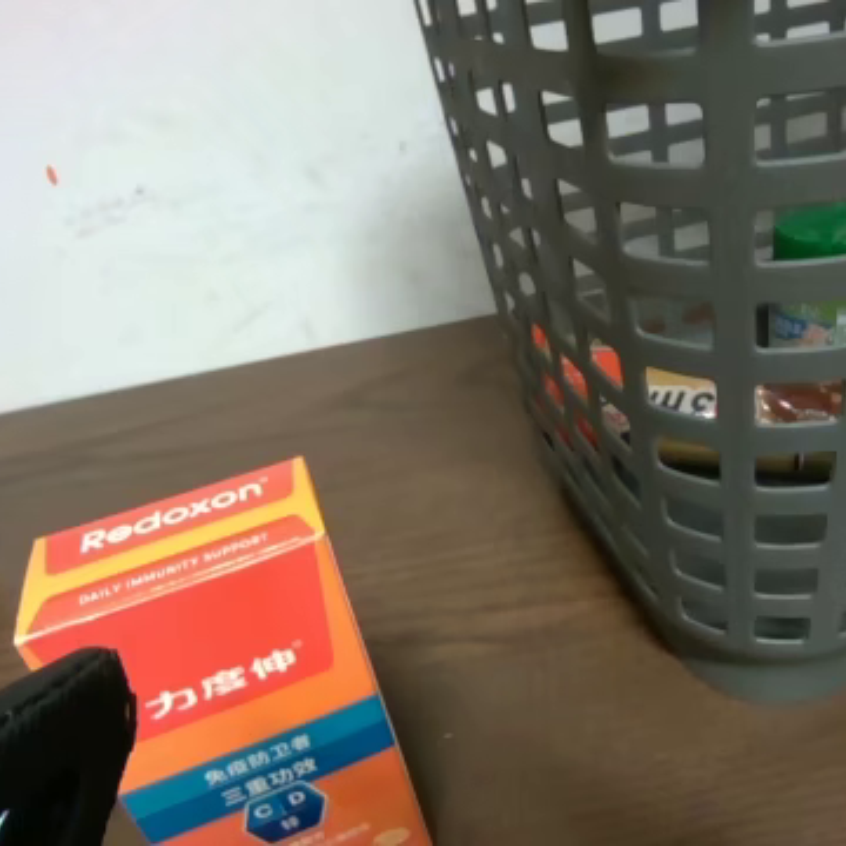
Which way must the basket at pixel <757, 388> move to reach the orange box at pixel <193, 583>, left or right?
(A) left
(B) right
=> (A)
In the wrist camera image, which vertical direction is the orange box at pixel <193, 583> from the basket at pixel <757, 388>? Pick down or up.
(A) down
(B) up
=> (A)
